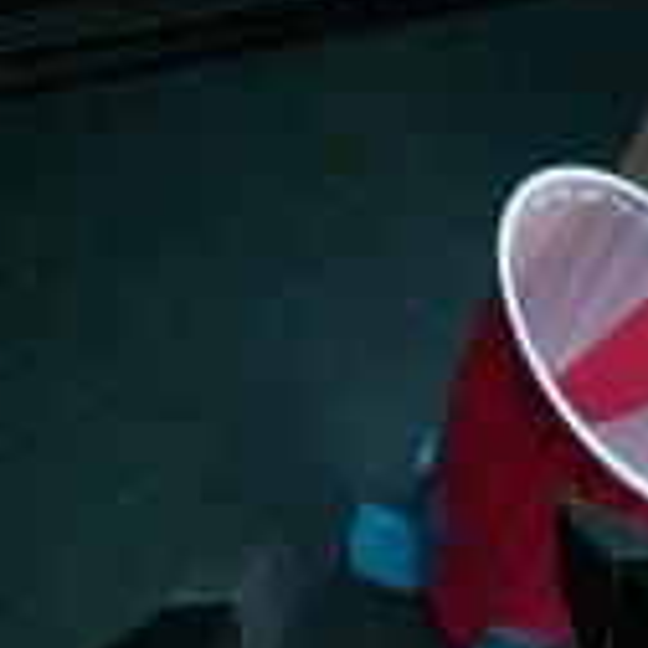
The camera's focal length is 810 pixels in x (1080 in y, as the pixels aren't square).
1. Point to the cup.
[516, 475]
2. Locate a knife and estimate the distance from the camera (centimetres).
Not visible
